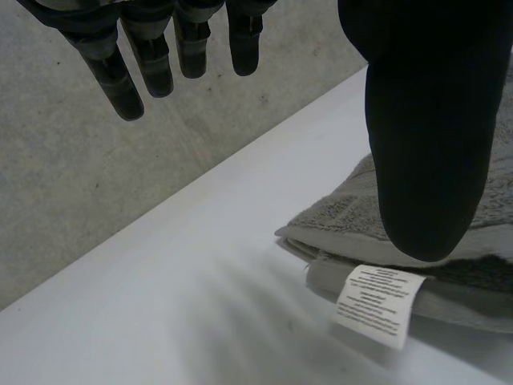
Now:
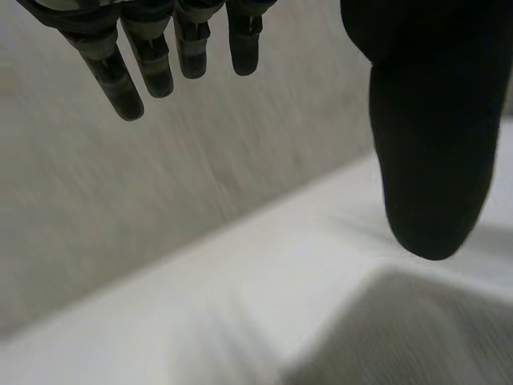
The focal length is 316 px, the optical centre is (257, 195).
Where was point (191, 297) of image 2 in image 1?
[177, 225]
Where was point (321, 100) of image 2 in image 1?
[279, 36]
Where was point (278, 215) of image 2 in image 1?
[251, 150]
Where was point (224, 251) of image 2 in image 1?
[204, 187]
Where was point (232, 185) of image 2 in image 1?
[202, 129]
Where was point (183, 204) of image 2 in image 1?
[155, 151]
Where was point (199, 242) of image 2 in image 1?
[177, 188]
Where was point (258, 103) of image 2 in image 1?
[217, 43]
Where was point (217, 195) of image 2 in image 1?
[189, 140]
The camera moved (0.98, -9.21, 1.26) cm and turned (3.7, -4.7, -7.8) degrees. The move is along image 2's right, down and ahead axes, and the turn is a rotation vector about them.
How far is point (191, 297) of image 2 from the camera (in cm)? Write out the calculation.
Same point in image 1: (177, 225)
Lens distortion: small
With the camera's turn undone = (177, 225) rotated by (-3.7, 4.7, 7.8) degrees = (199, 236)
Disparity in y = 236 - 297 = -61 px
Pixels from centre = 236 - 195 = 41 px
Depth = (focal length * move down - pixels from centre * move ahead) / disparity = (316 * (-9.21) - 41 * 1.26) / (-61) = (-2910.36 - 51.66) / (-61) = -2962.02 / (-61) = 48.6 cm
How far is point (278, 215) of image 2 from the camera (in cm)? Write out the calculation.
Same point in image 1: (251, 150)
Lens distortion: small
With the camera's turn undone = (251, 150) rotated by (-3.7, 4.7, 7.8) degrees = (282, 172)
Disparity in y = 172 - 215 = -43 px
Pixels from centre = 172 - 195 = -23 px
Depth = (focal length * move down - pixels from centre * move ahead) / disparity = (316 * (-9.21) - (-23) * 1.26) / (-43) = (-2910.36 - (-28.98)) / (-43) = -2881.38 / (-43) = 67.0 cm
